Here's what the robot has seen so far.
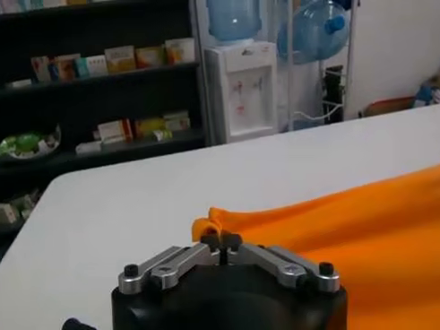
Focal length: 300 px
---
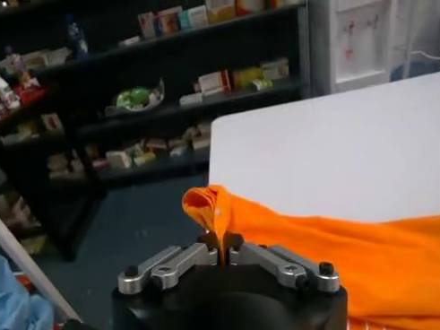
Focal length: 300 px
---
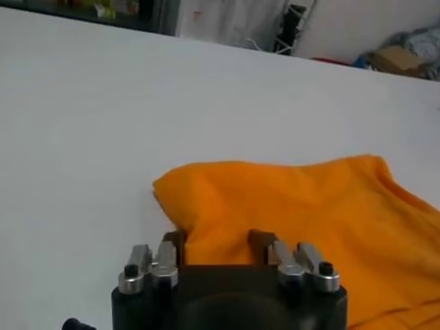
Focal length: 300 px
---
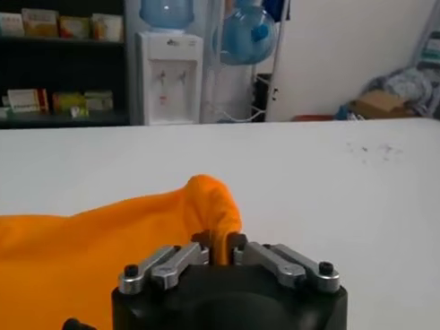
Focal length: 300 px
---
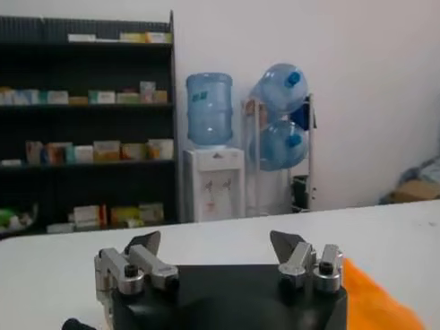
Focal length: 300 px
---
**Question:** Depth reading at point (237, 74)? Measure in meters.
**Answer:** 1.92 m

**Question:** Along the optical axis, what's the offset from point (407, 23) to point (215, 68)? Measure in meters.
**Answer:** -0.31 m

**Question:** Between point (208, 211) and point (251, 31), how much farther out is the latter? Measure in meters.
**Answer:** 0.31 m

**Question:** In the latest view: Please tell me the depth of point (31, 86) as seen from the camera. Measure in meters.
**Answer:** 1.60 m

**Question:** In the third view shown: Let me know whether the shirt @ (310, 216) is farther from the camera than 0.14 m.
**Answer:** yes

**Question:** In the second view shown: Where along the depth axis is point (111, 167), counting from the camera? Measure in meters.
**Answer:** 1.92 m

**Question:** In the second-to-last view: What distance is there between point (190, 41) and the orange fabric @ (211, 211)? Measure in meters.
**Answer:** 1.27 m

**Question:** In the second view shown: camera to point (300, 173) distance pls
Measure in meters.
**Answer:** 0.42 m

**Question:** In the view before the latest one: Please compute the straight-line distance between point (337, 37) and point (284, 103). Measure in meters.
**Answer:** 0.53 m

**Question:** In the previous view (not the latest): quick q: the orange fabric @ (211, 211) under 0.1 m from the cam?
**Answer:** no

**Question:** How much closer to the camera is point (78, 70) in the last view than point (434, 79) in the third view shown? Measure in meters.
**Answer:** 0.59 m

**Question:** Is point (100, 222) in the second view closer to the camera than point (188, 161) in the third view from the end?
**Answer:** no

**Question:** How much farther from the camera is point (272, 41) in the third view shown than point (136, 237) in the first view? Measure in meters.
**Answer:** 1.61 m

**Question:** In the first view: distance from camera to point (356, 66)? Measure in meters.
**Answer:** 1.95 m

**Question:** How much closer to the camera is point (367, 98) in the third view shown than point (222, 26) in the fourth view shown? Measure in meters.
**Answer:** 0.90 m

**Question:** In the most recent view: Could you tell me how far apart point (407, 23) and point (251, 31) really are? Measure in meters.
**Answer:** 1.17 m

